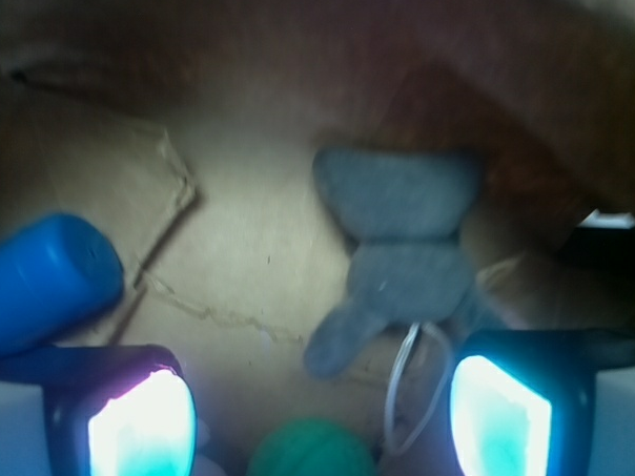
Input: Where in the image do you see the gray animal, and how far from the camera (in metres)?
Output: (398, 241), 0.101 metres
Input: Locate a green ball and estimate the distance from the camera (metres).
Output: (304, 460), 0.096 metres
